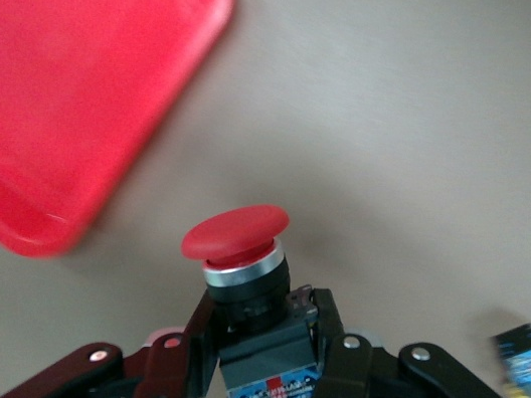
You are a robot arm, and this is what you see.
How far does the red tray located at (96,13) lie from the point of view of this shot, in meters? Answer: 0.292 meters
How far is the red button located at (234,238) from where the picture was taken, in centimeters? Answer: 13.2 centimeters
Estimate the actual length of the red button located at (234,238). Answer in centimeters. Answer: 4.0 centimeters
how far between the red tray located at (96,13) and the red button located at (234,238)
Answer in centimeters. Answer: 24.7 centimeters
